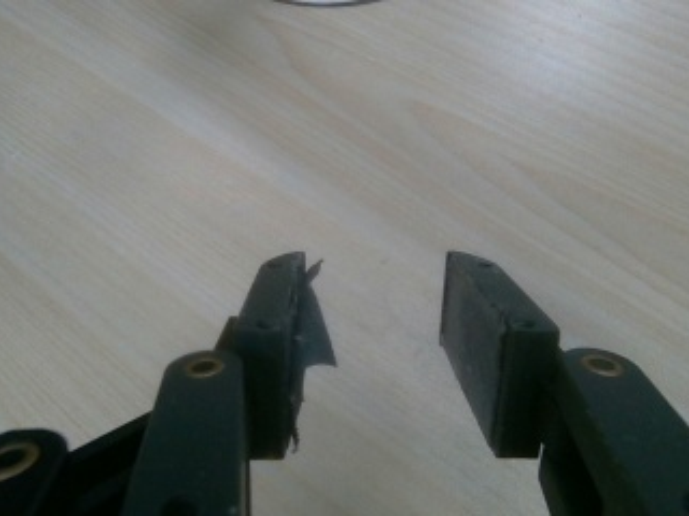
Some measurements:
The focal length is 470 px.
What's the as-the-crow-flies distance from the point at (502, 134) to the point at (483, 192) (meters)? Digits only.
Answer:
0.029
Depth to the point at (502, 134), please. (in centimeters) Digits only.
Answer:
18.8
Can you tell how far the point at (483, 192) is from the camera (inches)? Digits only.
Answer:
7.0
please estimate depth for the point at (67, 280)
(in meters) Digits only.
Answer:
0.170
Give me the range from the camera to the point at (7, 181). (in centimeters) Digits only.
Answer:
18.7
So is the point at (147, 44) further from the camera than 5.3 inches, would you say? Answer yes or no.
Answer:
yes
